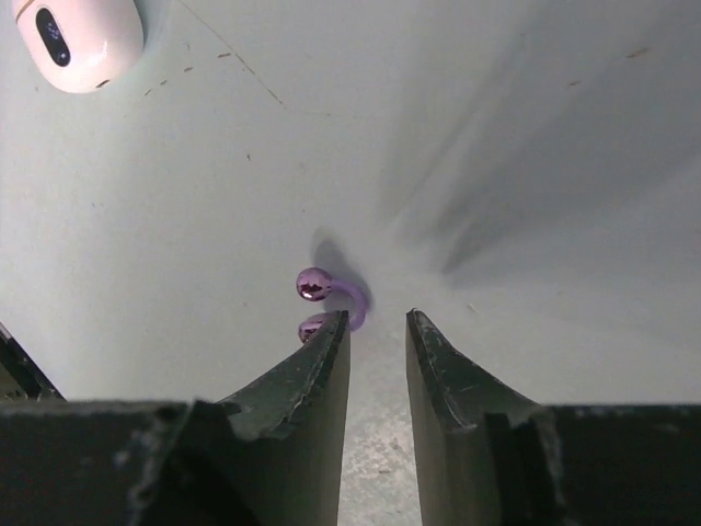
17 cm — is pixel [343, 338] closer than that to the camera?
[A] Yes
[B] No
A
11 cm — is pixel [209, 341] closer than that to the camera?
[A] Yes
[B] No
B
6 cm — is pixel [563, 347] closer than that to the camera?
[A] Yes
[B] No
B
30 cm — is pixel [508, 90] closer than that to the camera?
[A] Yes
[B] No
A
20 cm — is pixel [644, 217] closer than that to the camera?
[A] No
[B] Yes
B
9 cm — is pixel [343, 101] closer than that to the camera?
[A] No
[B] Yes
A
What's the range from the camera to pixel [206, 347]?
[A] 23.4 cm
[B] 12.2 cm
A
